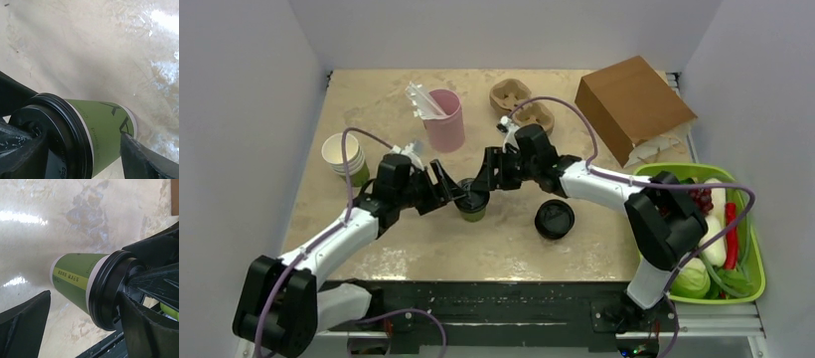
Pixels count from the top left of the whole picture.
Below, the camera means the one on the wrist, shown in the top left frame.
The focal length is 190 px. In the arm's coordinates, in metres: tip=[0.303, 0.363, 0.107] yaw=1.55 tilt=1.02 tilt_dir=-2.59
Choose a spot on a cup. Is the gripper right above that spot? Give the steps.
Cup: at (109, 126)
Going straight down, the gripper lands at: (85, 137)
Gap right in the image: about -0.001 m
Gap up in the image: about 0.005 m
Image right, in the arm's axes = (cos(yaw), sin(yaw)) = (cos(1.55), sin(1.55)) = (0.021, 1.000)
Image up, in the arm's axes = (-sin(yaw), cos(yaw)) = (-1.000, 0.021)
Move = gap right * image right + gap up * image up = -0.001 * (0.021, 1.000) + 0.005 * (-1.000, 0.021) = (-0.005, -0.001) m
Target = tip + move = (0.303, 0.363) + (-0.005, -0.001) = (0.298, 0.362) m
Distance to move = sqrt((-0.005)^2 + (-0.001)^2) = 0.005 m
Lined up (within 0.02 m)? 0.005 < 0.02, so yes
